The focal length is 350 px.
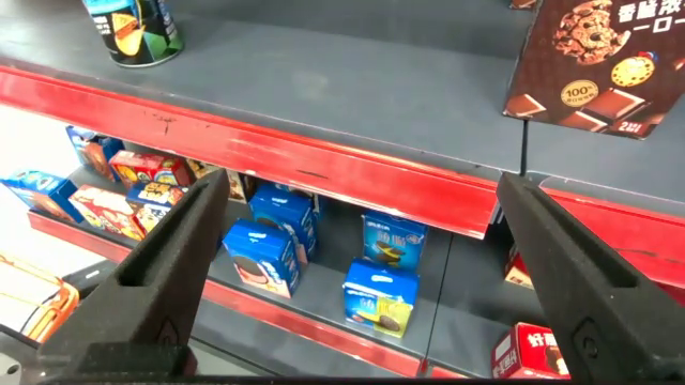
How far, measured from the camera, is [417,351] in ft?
1.81

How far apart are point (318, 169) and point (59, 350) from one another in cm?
21.0

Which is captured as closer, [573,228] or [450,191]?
[573,228]

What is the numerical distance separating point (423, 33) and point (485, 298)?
0.45m

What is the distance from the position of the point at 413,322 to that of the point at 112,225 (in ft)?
1.92

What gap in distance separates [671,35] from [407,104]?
153mm

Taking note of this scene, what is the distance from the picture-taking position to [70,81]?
324mm

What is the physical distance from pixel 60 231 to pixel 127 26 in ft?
2.14

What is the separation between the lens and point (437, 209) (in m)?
0.24

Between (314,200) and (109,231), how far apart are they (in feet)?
1.44

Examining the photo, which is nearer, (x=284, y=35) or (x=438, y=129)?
(x=438, y=129)

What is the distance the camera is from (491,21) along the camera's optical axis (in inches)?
14.01

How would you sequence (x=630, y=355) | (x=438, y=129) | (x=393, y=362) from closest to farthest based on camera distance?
(x=630, y=355), (x=438, y=129), (x=393, y=362)

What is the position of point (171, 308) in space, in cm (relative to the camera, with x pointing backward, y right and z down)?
(-8.0, -3.8, 2.7)

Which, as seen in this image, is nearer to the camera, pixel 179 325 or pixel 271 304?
pixel 179 325

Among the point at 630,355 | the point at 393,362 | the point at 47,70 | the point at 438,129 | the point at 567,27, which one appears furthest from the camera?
the point at 393,362

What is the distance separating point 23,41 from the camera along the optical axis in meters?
0.36

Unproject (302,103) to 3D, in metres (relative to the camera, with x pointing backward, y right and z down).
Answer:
(-0.282, -0.030, -0.071)

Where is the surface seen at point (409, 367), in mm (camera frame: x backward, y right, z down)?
(-567, 114, 286)

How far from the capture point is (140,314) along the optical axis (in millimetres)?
68

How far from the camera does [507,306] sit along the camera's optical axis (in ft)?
1.92

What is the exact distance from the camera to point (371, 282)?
48.5cm

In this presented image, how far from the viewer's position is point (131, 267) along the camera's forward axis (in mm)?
80
